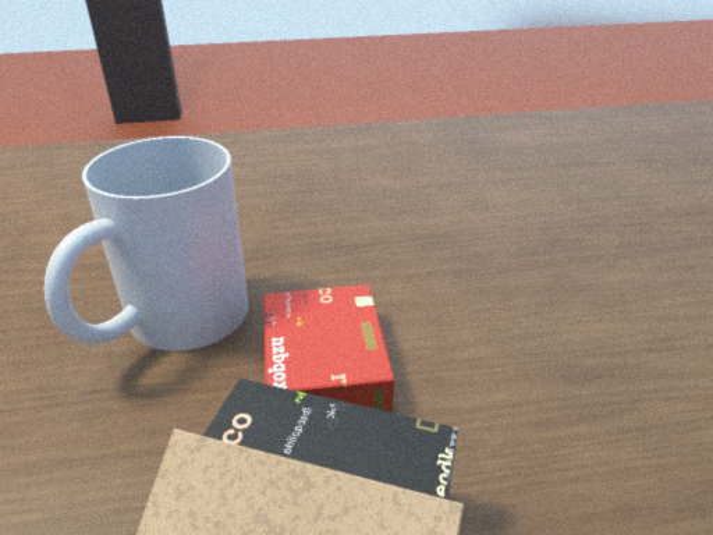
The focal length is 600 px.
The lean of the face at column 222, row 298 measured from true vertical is 1 deg.
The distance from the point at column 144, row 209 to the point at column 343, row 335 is 11 cm.
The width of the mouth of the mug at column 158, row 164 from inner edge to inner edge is 7 cm.
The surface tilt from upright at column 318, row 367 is 90 deg.
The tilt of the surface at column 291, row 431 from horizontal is 0 deg.
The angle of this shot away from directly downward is 55 deg.
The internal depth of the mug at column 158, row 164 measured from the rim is 9 cm.
